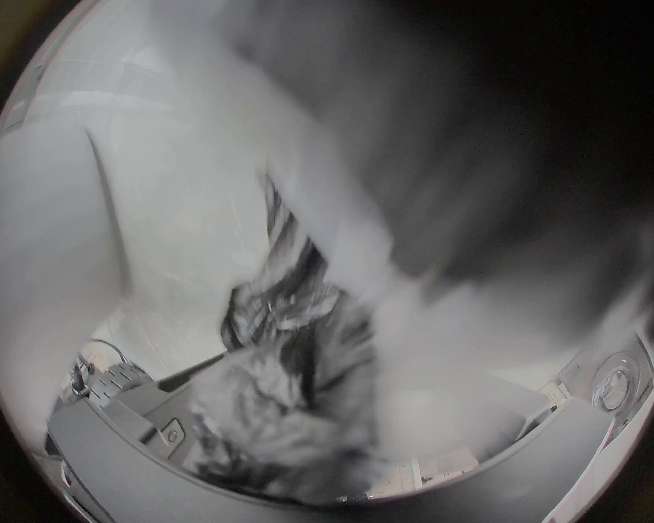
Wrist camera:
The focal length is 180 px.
Prompt: What's the depth of pixel (247, 124) in this frame?
Response: Approx. 5.4 cm.

